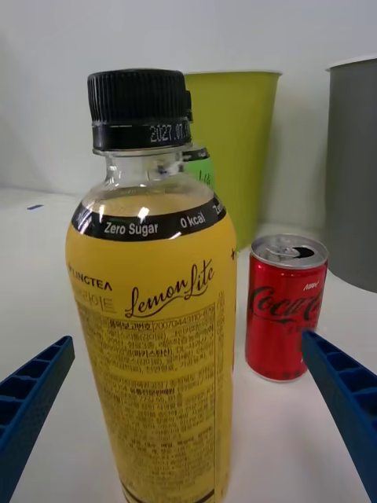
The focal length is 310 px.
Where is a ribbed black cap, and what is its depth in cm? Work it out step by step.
Location: (140, 107)
Edge pixels: (91, 112), (186, 104)
Apparent size = sqrt((186 - 91)**2 + (112 - 104)**2) = 95 px
Real size ~ 2.9 cm
Depth = focal length * real size / apparent size = 310 * 2.9 / 95 = 9.5 cm
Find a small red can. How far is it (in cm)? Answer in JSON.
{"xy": [286, 284], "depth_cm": 19.9}
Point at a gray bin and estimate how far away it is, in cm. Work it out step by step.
Location: (351, 171)
Edge pixels: (350, 62), (350, 283)
Apparent size = 283 - 62 = 221 px
Real size ~ 23.0 cm
Depth = focal length * real size / apparent size = 310 * 23.0 / 221 = 32.3 cm
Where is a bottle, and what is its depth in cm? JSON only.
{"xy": [151, 268], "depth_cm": 9.1}
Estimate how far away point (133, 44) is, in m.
0.528
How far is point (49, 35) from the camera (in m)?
0.596
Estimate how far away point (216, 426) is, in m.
0.135
